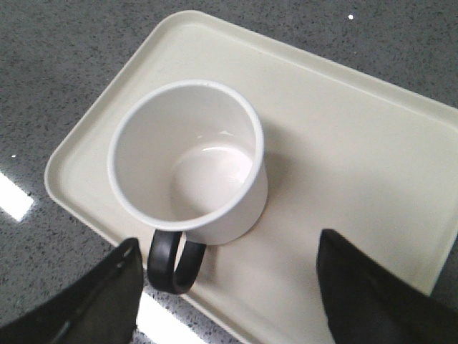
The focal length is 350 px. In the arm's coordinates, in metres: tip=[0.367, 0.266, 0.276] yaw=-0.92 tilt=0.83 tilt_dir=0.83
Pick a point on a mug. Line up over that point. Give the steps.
Mug: pixel (187, 170)
Spot straight below the gripper: (277, 299)
Error right in the image ~ -0.067 m
Error up in the image ~ 0.103 m
Image right, in the arm's axes = (cos(yaw), sin(yaw)) = (cos(-0.92), sin(-0.92)) = (0.606, -0.796)
Image up, in the arm's axes = (-sin(yaw), cos(yaw)) = (0.796, 0.606)
Move = error right * image right + error up * image up = -0.067 * (0.606, -0.796) + 0.103 * (0.796, 0.606) = (0.041, 0.116) m
New position = tip + move = (0.367, 0.266) + (0.041, 0.116) = (0.408, 0.382) m
Length of the move = sqrt(0.041**2 + 0.116**2) = 0.123 m
Lined up before the move (within 0.02 m)? 0.123 >= 0.02, so no
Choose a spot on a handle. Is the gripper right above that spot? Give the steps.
Handle: pixel (169, 279)
Spot straight below the gripper: (277, 299)
Error right in the image ~ -0.054 m
Error up in the image ~ 0.006 m
Image right, in the arm's axes = (cos(yaw), sin(yaw)) = (cos(-0.92), sin(-0.92)) = (0.606, -0.796)
Image up, in the arm's axes = (-sin(yaw), cos(yaw)) = (0.796, 0.606)
Move = error right * image right + error up * image up = -0.054 * (0.606, -0.796) + 0.006 * (0.796, 0.606) = (-0.028, 0.047) m
New position = tip + move = (0.367, 0.266) + (-0.028, 0.047) = (0.339, 0.313) m
Length of the move = sqrt((-0.028)**2 + 0.047**2) = 0.055 m
Lined up (within 0.02 m)? 0.055 >= 0.02, so no
